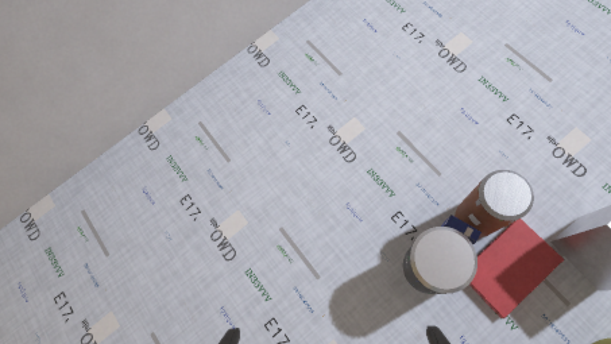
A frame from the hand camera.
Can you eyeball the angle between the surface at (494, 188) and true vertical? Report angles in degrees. 90 deg
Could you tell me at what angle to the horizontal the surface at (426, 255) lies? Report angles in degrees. 0 deg
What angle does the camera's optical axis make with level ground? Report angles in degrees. 70 deg
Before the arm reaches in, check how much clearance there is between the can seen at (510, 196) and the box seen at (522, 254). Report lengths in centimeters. 0.8 cm
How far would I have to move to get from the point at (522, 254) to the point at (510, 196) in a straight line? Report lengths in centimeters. 13.5 cm
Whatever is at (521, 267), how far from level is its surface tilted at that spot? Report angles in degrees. 0 deg
